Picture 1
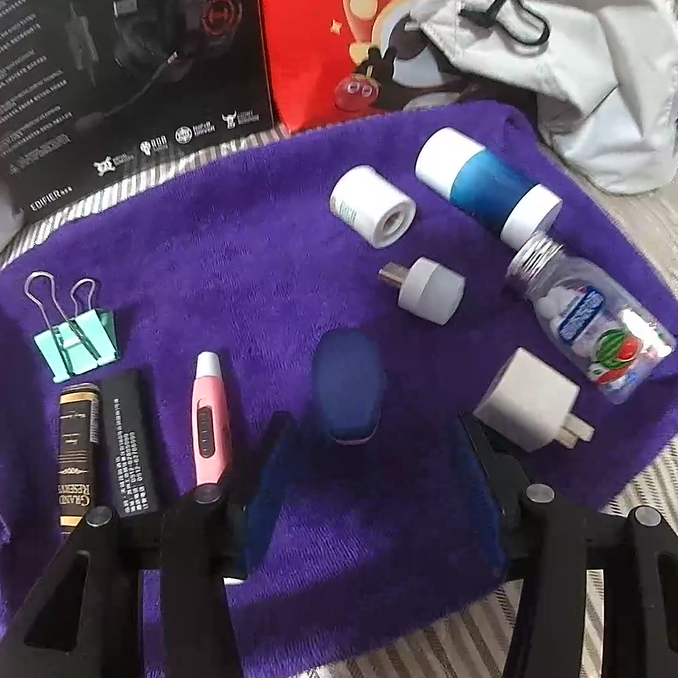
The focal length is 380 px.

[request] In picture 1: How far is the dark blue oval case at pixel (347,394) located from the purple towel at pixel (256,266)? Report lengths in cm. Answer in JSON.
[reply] {"result_cm": 9.4}
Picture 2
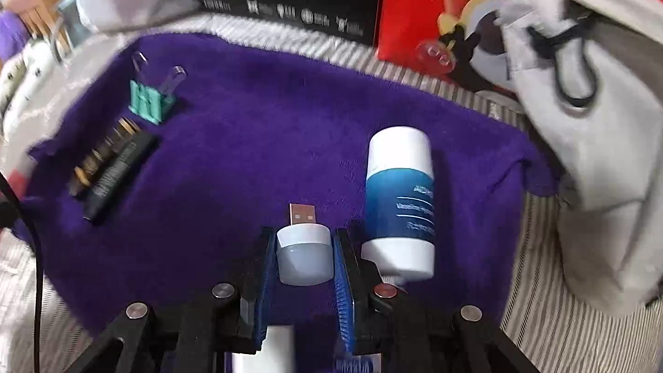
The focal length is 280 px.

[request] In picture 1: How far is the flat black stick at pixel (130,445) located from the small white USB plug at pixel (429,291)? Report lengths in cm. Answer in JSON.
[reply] {"result_cm": 13.4}
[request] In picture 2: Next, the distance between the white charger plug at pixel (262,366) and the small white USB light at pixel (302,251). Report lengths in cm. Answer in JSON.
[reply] {"result_cm": 5.5}
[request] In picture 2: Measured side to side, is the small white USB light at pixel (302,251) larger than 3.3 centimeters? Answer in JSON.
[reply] {"result": false}
